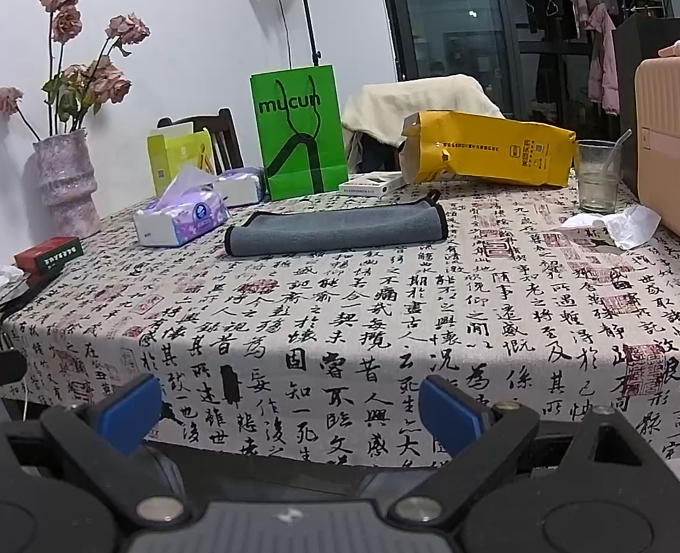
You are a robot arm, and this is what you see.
Input: Find the distance between point x=22, y=128 and the camera.
Output: 76.3 cm
Input: Find the distance between point x=266, y=421 and the camera.
Output: 38.6 cm
Input: Can you tell me which is farther away, point x=629, y=196 or point x=571, y=107?
Output: point x=571, y=107
Input: Tell me which of point x=107, y=86 and point x=609, y=368 is more distant from the lens.
Output: point x=107, y=86
Input: From where this photo was taken, how far away is point x=538, y=38?
Output: 280.9 cm
Input: Checking: how far is point x=22, y=128 from point x=609, y=368?
Output: 111.4 cm
